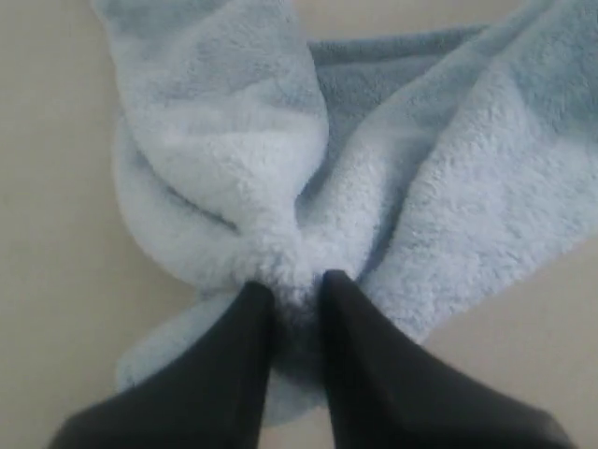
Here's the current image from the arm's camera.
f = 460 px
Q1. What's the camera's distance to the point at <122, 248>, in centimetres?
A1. 25.0 centimetres

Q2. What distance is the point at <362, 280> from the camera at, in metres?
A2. 0.149 metres

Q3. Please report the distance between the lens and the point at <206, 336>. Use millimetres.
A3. 83 millimetres

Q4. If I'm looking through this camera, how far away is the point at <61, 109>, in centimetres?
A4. 26.2 centimetres

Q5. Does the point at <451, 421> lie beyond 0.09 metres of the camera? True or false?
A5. false

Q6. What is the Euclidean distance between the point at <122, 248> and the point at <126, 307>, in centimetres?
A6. 3.1 centimetres

